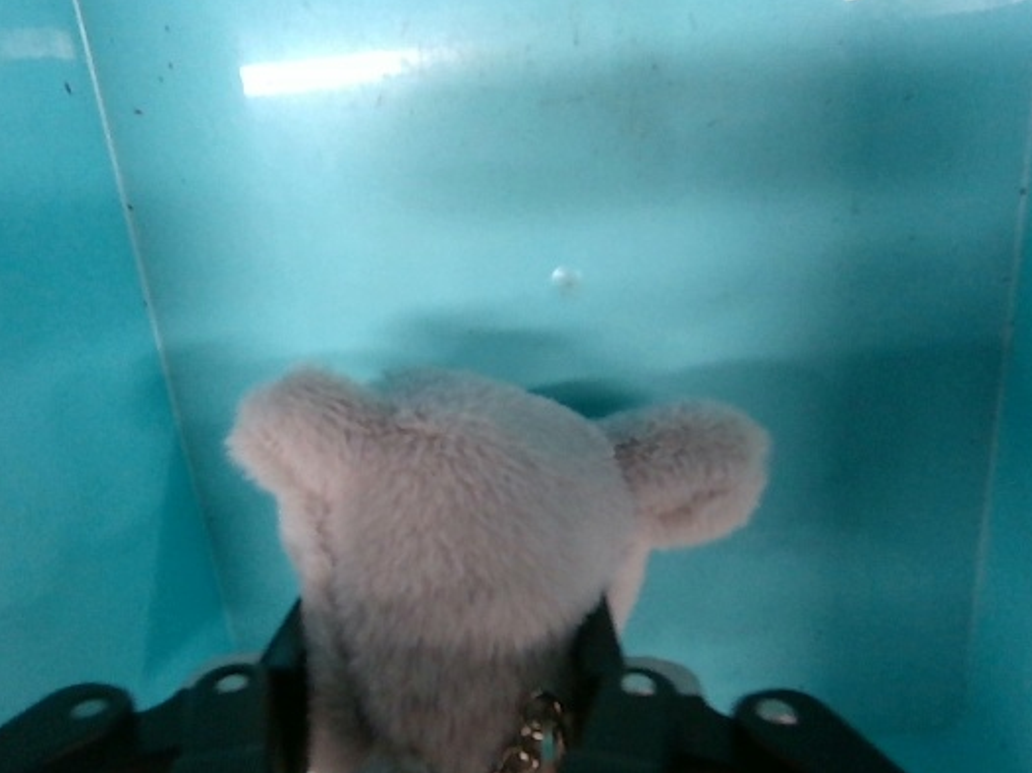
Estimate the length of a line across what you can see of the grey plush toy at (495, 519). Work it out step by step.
Real size ≈ 7.4 cm
Endpoints: (488, 772), (499, 383)
Size in the image = √((499 − 488)² + (772 − 383)²) = 389 px
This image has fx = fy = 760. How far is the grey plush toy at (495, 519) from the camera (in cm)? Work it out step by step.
Depth = focal length × real size / size in the image = 760 × 7.4 / 389 = 14.5 cm
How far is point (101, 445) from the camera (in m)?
0.17
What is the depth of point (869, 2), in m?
0.17
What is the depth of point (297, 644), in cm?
13.2
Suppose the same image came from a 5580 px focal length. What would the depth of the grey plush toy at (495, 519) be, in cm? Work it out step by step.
Depth = focal length × real size / size in the image = 5580 × 7.4 / 389 = 106.1 cm
